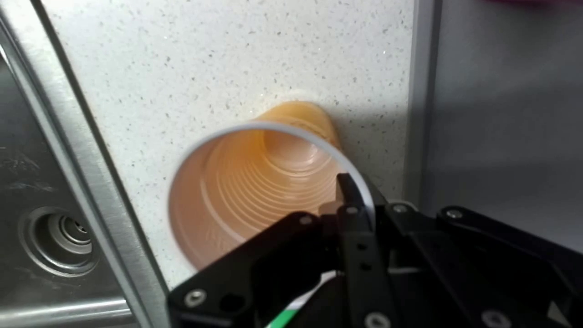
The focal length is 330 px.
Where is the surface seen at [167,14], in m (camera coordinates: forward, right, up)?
(0.228, -0.087, 0.100)

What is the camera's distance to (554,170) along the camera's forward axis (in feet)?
0.803

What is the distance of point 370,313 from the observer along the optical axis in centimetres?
7.2

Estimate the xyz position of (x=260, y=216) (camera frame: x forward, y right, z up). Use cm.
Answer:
(20.4, -2.1, -3.5)

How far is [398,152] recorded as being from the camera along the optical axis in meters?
0.251

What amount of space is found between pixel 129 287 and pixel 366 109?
27.6 centimetres

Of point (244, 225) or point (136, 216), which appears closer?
point (244, 225)

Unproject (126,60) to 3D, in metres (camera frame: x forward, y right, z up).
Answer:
(0.241, -0.122, 0.072)

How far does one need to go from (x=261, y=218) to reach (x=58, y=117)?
18.7 centimetres

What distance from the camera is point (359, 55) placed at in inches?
9.00

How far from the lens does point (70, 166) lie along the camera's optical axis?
0.905 ft

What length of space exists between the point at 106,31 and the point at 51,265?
1.400 ft

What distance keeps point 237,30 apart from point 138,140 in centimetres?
11.7

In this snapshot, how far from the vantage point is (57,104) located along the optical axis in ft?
0.840

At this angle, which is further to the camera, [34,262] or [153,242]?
[34,262]

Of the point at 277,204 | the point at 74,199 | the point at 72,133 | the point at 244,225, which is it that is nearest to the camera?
the point at 244,225

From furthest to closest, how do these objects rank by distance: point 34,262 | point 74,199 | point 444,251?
point 34,262, point 74,199, point 444,251

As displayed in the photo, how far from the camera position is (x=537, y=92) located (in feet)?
0.742

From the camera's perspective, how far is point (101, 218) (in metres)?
0.291

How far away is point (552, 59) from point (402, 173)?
0.121 meters

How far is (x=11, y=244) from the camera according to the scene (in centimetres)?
48.1

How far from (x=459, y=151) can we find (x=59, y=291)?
0.567 meters

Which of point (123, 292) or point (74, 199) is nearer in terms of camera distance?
point (74, 199)
